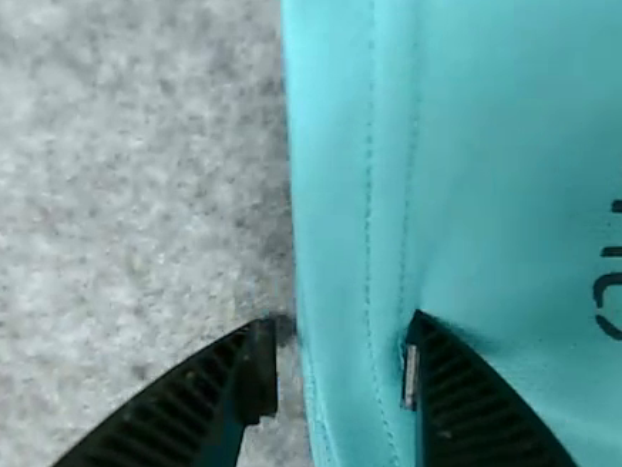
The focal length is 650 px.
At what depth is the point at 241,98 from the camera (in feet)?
0.346

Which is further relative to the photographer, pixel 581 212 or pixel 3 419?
pixel 3 419

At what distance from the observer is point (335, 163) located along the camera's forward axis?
0.106 m

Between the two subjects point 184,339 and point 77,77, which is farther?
point 184,339

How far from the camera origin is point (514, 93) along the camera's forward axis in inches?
4.04

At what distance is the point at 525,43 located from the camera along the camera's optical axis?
9.9cm

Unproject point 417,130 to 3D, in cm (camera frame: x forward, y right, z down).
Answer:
(10.4, 1.7, -1.7)

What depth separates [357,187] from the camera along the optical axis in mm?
108

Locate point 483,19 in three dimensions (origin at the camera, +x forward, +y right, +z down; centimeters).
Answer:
(9.8, 2.6, -3.2)

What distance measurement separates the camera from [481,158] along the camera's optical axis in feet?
0.351

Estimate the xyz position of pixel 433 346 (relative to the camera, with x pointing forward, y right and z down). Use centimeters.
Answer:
(11.4, 2.1, 2.0)

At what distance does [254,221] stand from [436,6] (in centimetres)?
4.6

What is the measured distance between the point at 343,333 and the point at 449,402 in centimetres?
2.6

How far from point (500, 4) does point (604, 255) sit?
1.84 inches

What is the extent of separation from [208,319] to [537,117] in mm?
68

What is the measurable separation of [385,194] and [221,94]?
32mm

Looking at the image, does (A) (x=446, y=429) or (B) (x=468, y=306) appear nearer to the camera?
(A) (x=446, y=429)

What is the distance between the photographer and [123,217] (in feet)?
0.372

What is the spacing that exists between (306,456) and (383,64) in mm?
83

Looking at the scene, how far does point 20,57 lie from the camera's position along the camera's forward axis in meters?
0.101

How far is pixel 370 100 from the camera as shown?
0.334ft
